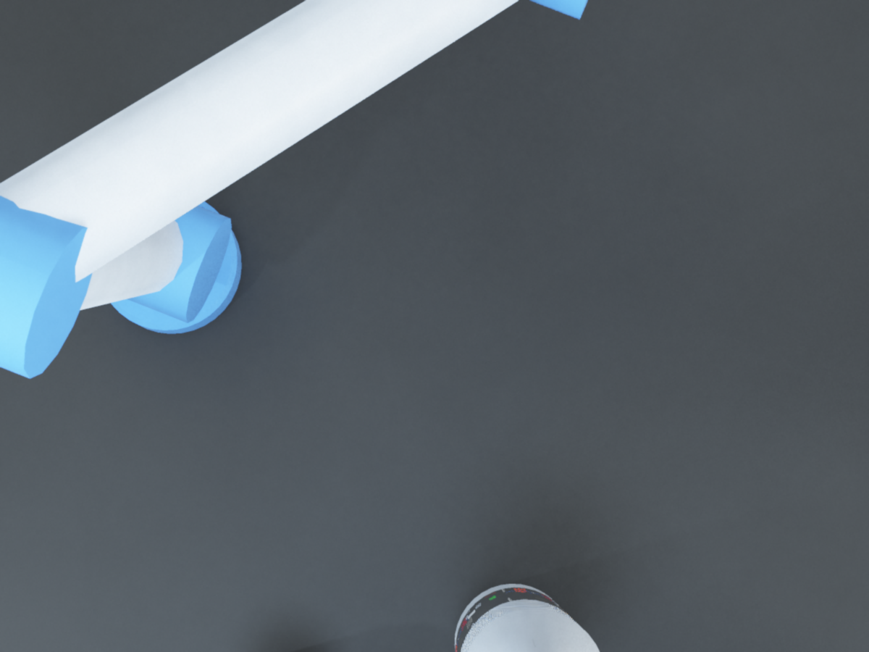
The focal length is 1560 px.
From where the picture was taken, the point at [166, 290] is about 1073 millimetres away.
The 3D distance between the point at [185, 216] and the point at [166, 290] comes to 52 millimetres.
From where the picture was taken, the point at [681, 253] is about 1202 millimetres away.
Along the camera's viewing axis, the point at [676, 271] is 1200 millimetres out.
In camera coordinates, the point at [185, 216] has a depth of 1079 millimetres.
The estimated depth of the point at [702, 312] from the camera is 1197 millimetres.
The segment joining the point at [466, 552] and the point at [702, 312] has a length of 257 millimetres.
